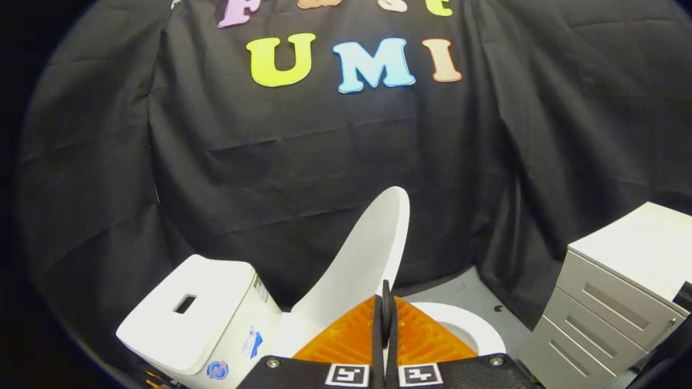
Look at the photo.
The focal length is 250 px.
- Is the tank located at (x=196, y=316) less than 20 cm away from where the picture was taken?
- No.
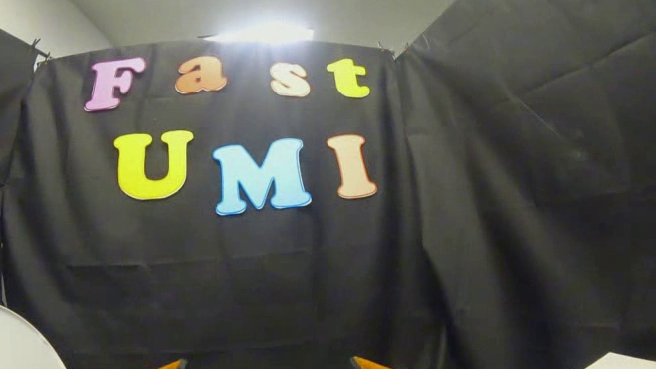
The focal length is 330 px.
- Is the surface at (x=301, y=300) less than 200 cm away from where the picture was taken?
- Yes.
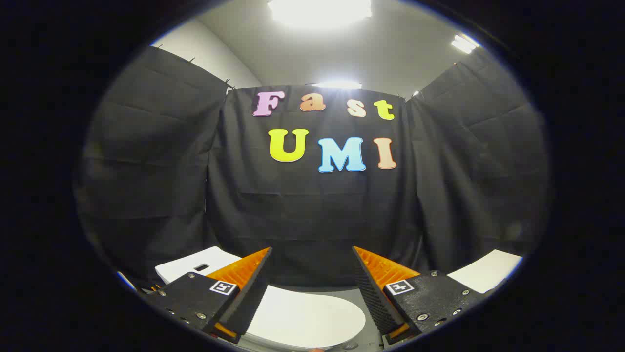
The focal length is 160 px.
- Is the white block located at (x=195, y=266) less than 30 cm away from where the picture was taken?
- No.
